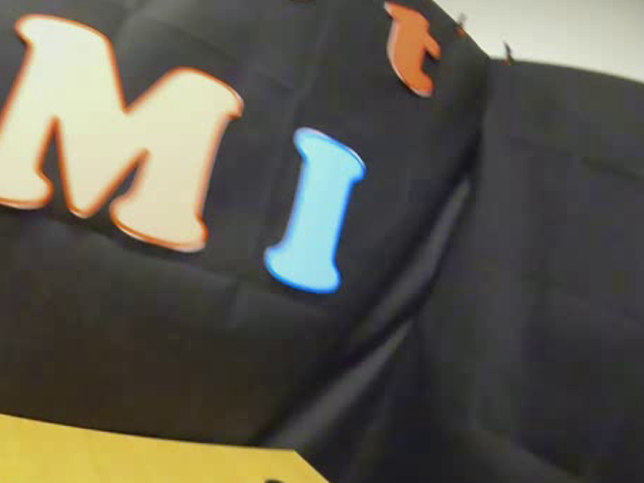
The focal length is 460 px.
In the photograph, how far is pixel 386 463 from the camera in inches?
29.93

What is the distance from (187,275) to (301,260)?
0.192 metres

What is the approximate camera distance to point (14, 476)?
343 mm

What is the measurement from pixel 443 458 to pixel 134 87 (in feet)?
2.765

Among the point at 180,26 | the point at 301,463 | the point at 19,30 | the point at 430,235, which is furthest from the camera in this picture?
the point at 430,235

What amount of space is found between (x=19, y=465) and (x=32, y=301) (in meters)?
0.237

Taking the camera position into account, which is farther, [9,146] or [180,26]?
[180,26]

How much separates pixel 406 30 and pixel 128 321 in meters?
0.837

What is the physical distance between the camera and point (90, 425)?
547mm

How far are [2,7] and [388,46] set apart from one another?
662 mm

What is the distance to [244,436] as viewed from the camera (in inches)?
28.54

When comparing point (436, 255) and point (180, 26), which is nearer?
point (180, 26)

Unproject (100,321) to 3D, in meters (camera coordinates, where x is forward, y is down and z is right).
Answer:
(0.534, 0.117, -0.286)

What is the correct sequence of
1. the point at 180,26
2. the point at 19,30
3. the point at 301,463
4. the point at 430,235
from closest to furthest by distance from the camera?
1. the point at 19,30
2. the point at 180,26
3. the point at 301,463
4. the point at 430,235

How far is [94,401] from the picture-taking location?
0.545 m

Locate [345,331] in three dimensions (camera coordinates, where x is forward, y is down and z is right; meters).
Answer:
(0.806, 0.176, 0.046)

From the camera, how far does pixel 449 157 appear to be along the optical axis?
95.1 cm

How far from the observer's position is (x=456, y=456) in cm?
75.3

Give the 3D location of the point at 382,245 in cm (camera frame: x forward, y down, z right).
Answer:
(83.2, 0.6, 11.2)

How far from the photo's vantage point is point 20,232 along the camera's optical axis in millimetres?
455

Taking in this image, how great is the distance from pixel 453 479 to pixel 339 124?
727 millimetres

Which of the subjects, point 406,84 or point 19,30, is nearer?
point 19,30

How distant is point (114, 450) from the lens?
514mm
